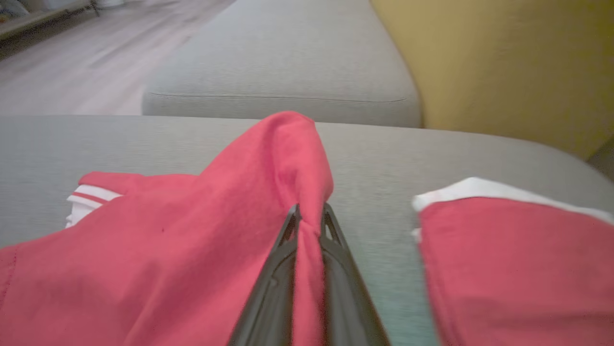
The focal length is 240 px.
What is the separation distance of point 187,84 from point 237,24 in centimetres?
28.2

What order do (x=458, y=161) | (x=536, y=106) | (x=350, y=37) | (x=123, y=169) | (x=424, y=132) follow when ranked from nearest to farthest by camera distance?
(x=123, y=169) → (x=458, y=161) → (x=424, y=132) → (x=536, y=106) → (x=350, y=37)

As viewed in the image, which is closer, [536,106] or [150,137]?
[150,137]

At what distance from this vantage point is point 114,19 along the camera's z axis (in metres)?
1.986

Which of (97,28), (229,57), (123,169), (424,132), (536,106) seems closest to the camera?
(123,169)

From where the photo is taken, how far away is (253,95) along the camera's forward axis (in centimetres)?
41.2

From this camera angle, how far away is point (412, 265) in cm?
16.0

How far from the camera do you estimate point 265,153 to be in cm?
12.0

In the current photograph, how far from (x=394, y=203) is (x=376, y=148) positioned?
0.080m

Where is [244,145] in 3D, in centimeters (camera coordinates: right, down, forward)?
(-3.3, -2.4, 12.5)

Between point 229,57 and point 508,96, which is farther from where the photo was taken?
point 229,57

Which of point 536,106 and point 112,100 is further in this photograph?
point 112,100

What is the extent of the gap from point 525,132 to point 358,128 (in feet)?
0.976

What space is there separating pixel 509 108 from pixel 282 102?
1.168 feet

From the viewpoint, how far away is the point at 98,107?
1021 mm

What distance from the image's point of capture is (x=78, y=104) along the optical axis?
104.1 cm

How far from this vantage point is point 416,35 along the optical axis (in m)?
0.536

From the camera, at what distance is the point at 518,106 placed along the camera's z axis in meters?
0.343

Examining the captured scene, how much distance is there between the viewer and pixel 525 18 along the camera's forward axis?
27.6 cm

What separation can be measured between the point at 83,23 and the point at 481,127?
10.096ft

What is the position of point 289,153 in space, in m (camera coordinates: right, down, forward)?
(-0.009, -0.019, 0.116)

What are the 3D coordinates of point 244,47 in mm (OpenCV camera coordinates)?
(-129, -299, 484)

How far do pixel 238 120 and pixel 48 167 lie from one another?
0.634ft
